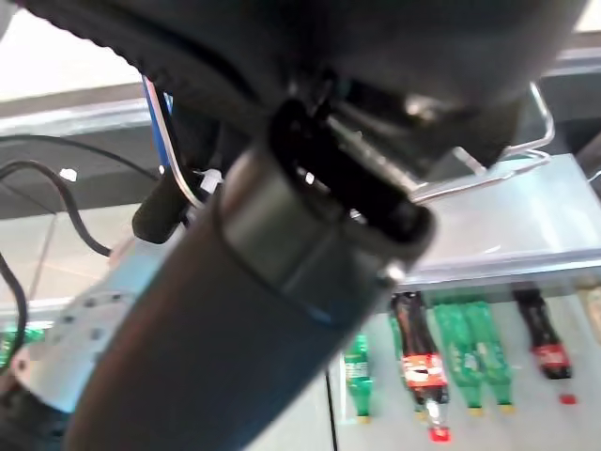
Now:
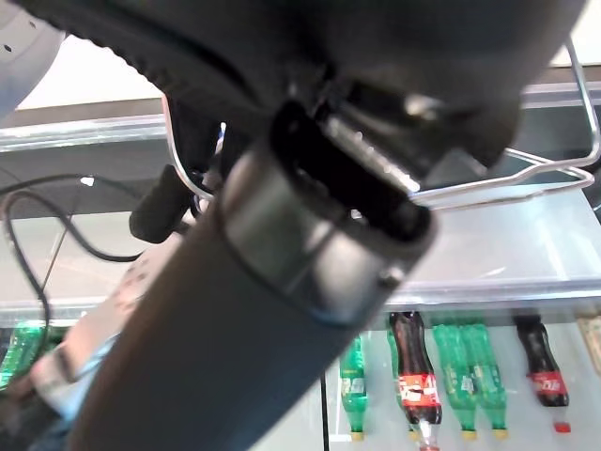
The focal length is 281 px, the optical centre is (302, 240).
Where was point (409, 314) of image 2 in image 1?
[410, 294]
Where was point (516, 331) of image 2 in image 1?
[517, 306]
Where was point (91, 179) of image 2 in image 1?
[73, 172]
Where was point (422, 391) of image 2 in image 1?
[427, 371]
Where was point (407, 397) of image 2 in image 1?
[412, 378]
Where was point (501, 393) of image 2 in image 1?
[505, 368]
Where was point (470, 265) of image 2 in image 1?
[469, 242]
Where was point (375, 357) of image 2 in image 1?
[377, 340]
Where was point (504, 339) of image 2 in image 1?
[506, 315]
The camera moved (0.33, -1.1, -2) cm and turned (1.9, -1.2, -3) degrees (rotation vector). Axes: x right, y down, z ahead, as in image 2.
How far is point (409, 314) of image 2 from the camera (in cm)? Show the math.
Same point in image 1: (410, 294)
Lens distortion: small
Corrected for the turn = (410, 294) rotated by (-1.9, 1.2, 3) degrees = (414, 310)
Disparity in x = 414 - 409 = 5 px, too small to triangulate
Depth ≈ 48.8 cm
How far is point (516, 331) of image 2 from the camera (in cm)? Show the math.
Same point in image 1: (517, 306)
Lens distortion: small
Corrected for the turn = (517, 306) rotated by (-1.9, 1.2, 3) degrees = (524, 329)
Disparity in x = 524 - 516 = 8 px, too small to triangulate
Depth ≈ 66.8 cm
